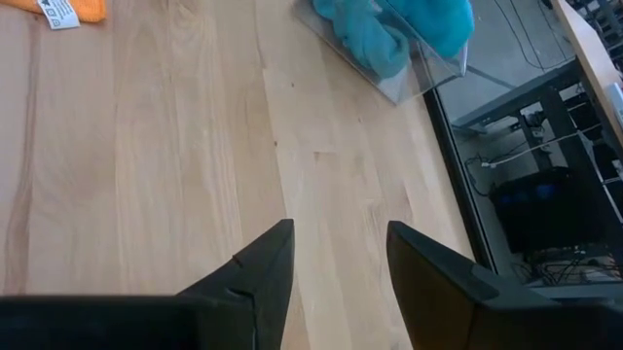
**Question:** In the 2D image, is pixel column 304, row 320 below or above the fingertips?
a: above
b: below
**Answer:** b

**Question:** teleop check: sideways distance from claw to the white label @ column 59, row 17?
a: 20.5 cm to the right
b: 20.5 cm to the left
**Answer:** b

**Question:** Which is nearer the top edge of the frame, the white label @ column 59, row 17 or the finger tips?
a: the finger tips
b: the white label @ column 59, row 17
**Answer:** b

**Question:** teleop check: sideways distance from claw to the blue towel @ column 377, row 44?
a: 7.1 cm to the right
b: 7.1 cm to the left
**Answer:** a

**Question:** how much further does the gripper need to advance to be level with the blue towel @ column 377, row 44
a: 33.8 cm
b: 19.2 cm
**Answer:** a

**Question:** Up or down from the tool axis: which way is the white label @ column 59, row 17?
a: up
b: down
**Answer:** a

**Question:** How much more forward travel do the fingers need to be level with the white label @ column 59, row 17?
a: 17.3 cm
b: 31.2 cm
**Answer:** a

